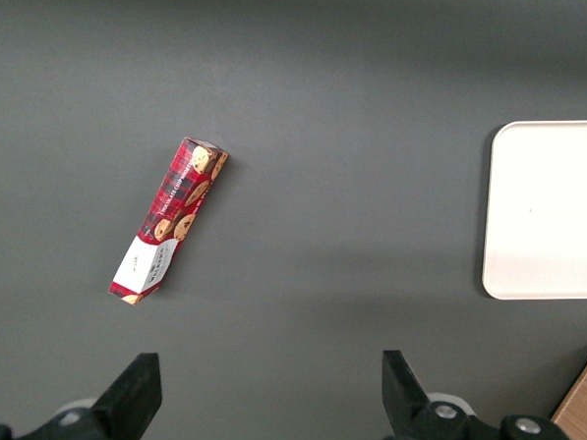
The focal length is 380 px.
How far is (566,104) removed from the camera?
1.748 ft

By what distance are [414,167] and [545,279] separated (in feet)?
0.88

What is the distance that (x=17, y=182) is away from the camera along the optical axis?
0.53m

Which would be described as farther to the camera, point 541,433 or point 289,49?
point 289,49

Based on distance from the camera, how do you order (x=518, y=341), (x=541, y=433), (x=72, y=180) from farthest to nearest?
(x=518, y=341) → (x=72, y=180) → (x=541, y=433)

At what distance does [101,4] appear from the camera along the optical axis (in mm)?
502

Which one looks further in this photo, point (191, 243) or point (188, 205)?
point (191, 243)

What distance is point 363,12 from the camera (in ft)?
1.67

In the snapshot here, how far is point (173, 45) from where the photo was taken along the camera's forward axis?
1.678ft

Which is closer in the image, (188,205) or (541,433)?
(541,433)

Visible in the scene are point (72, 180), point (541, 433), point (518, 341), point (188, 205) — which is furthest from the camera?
point (518, 341)

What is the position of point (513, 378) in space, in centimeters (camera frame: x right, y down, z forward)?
(35.1, 25.3, 59.4)

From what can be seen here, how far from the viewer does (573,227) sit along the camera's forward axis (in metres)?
0.56

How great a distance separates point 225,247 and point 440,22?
0.43 meters

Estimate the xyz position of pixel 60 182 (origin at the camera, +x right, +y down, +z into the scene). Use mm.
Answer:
(-326, -53, 535)

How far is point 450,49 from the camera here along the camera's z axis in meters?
0.52

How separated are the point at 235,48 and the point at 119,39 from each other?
153mm

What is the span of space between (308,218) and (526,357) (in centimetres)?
41.0

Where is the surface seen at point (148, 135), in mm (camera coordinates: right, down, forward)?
(-198, -117, 527)

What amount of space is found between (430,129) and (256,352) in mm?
417

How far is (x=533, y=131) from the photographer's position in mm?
535

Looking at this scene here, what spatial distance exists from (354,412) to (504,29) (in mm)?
602

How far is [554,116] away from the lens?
0.53m
